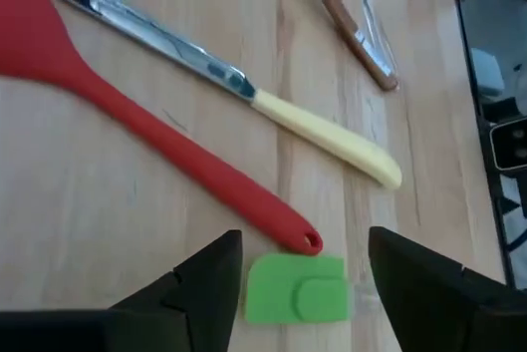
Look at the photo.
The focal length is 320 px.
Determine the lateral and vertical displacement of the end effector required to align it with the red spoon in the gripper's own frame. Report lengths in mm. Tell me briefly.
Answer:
Roughly 102 millimeters left and 66 millimeters up.
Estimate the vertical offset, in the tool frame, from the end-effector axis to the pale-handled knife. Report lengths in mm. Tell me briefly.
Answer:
That's 17 millimeters up, gripper frame.
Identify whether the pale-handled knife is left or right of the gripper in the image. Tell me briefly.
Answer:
Right, that's it.
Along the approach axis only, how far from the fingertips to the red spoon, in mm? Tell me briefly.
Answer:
25 millimeters forward.
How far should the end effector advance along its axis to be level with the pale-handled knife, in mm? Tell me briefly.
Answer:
The pale-handled knife: 78 millimeters.
